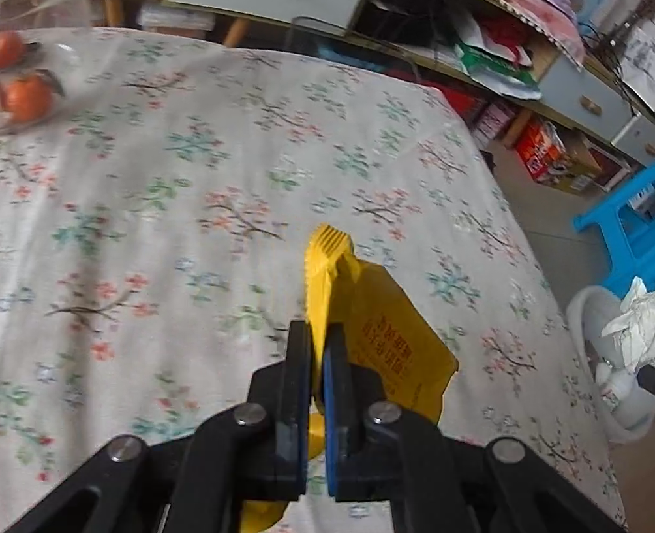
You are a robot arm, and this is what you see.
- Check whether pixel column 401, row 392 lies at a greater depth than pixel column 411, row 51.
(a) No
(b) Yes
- (a)
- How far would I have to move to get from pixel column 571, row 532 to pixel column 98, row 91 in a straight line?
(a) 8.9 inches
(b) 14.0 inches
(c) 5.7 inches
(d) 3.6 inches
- (b)
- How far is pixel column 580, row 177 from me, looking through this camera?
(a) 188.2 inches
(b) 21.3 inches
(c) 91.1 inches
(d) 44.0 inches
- (d)
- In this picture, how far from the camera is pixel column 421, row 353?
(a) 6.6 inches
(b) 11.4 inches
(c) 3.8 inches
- (a)
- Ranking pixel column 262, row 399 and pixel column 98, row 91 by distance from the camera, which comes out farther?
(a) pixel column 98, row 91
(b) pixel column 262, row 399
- (a)
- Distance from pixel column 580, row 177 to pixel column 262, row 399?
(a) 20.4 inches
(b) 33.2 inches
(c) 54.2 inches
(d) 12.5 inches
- (c)
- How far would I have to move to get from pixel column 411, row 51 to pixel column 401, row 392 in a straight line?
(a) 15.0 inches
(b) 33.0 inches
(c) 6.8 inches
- (b)
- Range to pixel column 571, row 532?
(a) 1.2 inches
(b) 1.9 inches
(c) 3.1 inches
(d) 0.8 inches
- (b)
